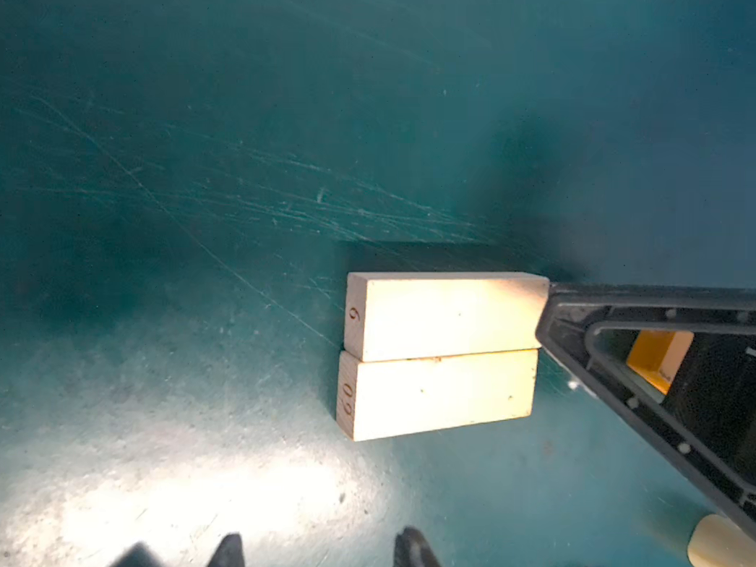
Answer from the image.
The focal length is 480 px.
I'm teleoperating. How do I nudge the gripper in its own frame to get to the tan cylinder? 209 mm to the right, 146 mm down and 96 mm forward in the gripper frame.
